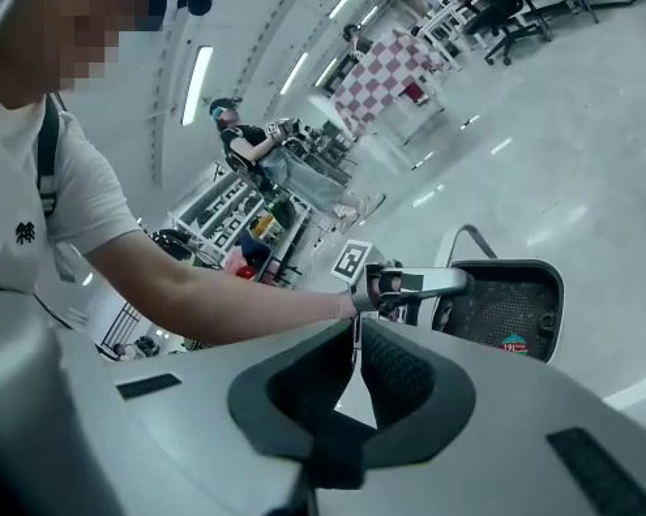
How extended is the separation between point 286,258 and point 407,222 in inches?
117.09

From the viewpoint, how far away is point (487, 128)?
731 mm

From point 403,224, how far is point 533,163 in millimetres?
733

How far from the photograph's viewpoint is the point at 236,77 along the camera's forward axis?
9.275 feet

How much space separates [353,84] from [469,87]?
1.231 metres

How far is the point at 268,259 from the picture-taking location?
223.7cm

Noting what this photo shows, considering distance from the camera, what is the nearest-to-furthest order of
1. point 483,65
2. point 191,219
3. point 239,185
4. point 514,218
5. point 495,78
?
point 514,218, point 495,78, point 483,65, point 191,219, point 239,185

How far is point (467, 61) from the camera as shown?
1369 mm

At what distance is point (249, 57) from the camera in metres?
2.587

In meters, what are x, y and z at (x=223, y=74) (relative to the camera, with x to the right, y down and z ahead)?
(-1.933, -3.102, 2.504)

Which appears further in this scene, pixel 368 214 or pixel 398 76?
pixel 368 214

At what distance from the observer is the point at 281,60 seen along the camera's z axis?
3218 mm

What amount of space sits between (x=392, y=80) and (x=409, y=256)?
1099 millimetres

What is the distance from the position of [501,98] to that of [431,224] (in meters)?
1.034

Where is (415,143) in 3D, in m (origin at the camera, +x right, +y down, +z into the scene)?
(0.865, -1.088, 1.544)

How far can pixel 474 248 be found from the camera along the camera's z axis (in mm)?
591

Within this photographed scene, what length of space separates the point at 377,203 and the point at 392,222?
0.406 meters

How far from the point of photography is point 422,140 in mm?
1455

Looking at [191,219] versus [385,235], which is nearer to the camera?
[385,235]

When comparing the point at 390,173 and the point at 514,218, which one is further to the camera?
the point at 390,173

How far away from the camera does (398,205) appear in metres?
1.255

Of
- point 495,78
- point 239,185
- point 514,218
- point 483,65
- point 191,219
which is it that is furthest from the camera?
point 239,185

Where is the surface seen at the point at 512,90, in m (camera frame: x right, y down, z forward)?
(1.151, -1.027, 0.601)
